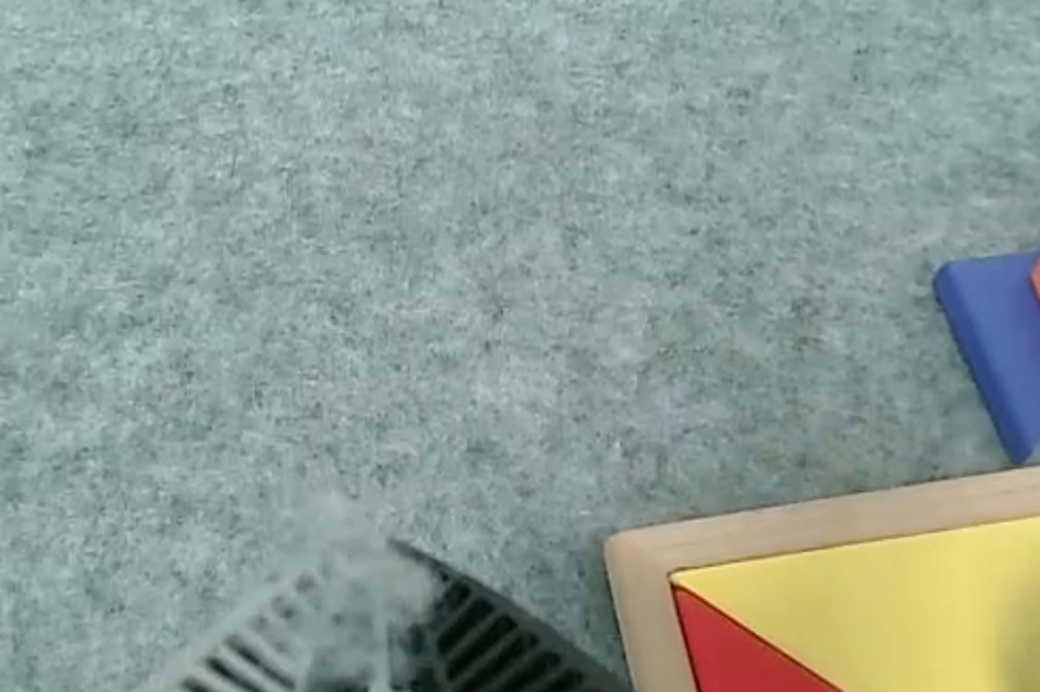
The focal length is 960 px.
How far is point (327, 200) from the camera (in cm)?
21.5
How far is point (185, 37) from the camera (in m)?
0.233
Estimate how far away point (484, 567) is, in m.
0.181
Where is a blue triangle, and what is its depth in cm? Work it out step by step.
Position in the image: (985, 293)
Edges: (983, 258), (1031, 451)
Size in the image = √((1031 − 983)² + (451 − 258)²) = 199 px
Actual size ≈ 4.3 cm
Distance = focal length × actual size ÷ size in the image = 960 × 4.3 ÷ 199 = 20.7 cm
